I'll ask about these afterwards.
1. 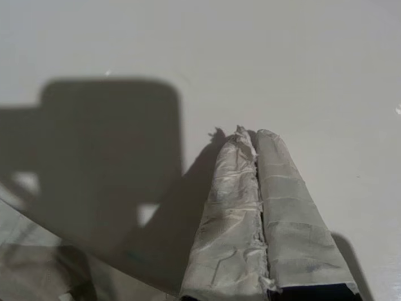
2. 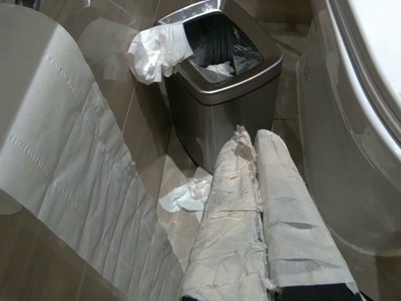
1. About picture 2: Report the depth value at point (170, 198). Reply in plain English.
It's 82.3 cm away.
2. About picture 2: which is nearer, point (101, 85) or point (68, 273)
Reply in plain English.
That's point (68, 273).
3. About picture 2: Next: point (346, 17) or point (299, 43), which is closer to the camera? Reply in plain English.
Point (346, 17) is in front.
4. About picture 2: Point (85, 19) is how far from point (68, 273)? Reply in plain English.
My estimate is 30.1 cm.
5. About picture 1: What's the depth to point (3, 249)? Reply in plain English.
Around 71.5 cm.
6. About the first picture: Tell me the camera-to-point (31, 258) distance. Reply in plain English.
Maybe 73.5 cm.
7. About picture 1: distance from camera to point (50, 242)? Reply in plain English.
74.7 cm or so.
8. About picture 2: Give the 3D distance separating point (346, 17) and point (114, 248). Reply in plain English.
38.6 cm
